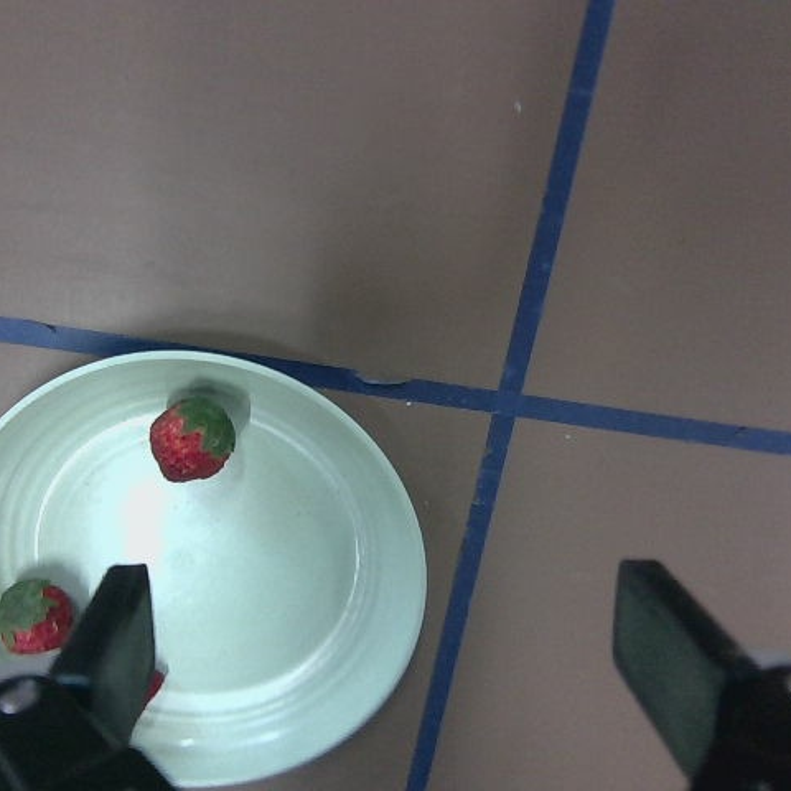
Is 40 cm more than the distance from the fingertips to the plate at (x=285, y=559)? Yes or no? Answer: yes
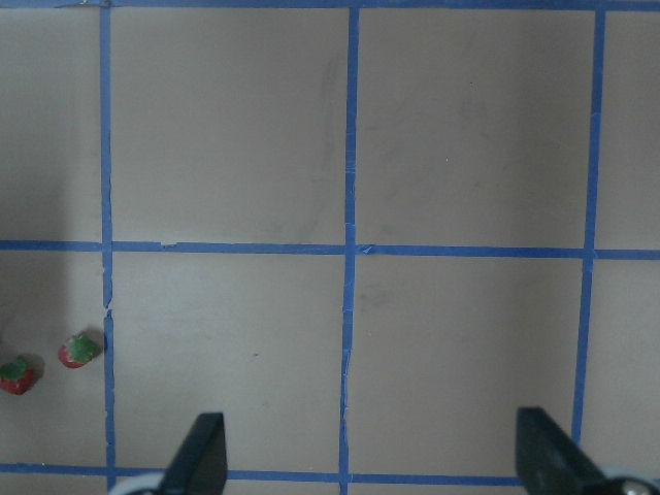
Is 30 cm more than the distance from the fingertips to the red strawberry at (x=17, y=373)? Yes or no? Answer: no
